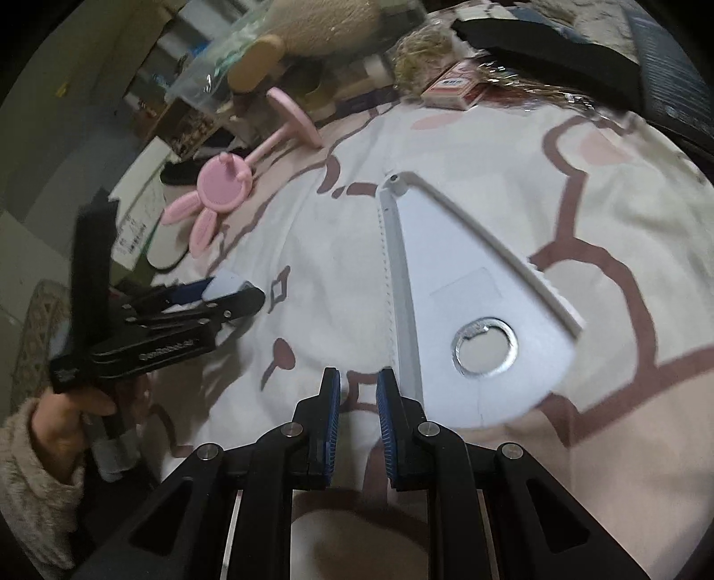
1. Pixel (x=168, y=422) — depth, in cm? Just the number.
20.0
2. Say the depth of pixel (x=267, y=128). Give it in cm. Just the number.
32.6
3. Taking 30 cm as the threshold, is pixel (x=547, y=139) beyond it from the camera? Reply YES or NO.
NO
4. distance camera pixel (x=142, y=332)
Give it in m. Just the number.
0.128
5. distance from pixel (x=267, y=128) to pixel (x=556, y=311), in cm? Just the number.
41.2
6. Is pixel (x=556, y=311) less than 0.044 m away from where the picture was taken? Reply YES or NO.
NO
